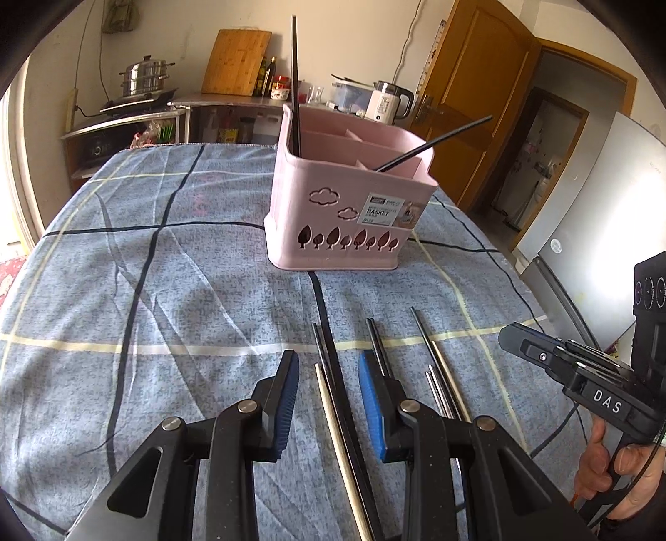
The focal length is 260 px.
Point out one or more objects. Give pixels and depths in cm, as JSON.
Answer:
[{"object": "blue plaid cloth", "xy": [166, 291], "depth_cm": 18.5}]

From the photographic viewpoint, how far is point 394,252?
10.92 inches

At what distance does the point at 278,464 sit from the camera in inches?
5.06

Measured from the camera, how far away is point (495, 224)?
2.83 m

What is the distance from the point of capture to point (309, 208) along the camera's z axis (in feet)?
0.67

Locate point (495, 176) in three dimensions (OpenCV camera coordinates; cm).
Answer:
(202.9, -141.1, 242.7)

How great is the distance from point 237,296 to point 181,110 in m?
1.11

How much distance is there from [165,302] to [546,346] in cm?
28.5

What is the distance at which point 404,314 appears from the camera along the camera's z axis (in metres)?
0.24

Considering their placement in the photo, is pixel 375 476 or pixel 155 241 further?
pixel 155 241

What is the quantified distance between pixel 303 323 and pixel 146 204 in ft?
0.85

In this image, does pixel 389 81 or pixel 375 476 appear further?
pixel 389 81

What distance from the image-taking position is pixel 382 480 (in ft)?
0.44

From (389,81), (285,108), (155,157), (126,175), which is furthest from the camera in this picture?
(389,81)

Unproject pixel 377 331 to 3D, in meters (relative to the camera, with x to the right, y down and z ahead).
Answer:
(0.041, 0.035, 0.219)

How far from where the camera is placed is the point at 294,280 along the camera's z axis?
0.762 ft

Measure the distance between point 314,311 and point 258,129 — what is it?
4.656ft

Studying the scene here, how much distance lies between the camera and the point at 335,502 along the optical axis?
118 mm
